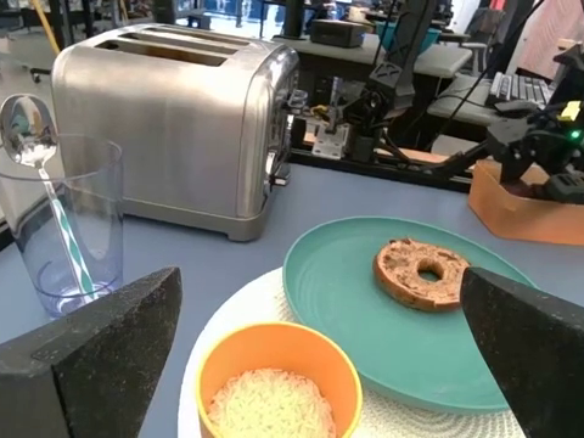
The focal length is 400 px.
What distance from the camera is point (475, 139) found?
880 millimetres

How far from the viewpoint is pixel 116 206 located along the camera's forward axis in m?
0.300

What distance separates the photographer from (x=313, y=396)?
0.712 feet

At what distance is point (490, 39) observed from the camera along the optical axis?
3.723 m

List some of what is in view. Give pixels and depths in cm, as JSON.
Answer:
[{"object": "metal spoon", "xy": [29, 128], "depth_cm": 27.2}]

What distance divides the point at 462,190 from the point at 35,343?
691 millimetres

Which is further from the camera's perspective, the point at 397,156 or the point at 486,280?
the point at 397,156

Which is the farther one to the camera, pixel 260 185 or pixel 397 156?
pixel 397 156

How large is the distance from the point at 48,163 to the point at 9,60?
447.1cm

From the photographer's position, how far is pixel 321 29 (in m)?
0.971

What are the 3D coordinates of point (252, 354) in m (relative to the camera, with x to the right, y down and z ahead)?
(-0.022, 0.077, 0.222)

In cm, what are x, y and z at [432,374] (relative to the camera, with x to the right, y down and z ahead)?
(11.6, 12.9, 32.5)

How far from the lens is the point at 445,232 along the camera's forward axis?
461mm

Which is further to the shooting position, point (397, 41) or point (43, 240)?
point (397, 41)

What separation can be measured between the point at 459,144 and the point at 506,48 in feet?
11.146

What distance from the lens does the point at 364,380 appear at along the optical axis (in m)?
0.285

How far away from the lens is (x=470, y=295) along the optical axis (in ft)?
0.339

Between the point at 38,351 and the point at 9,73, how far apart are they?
4717 millimetres
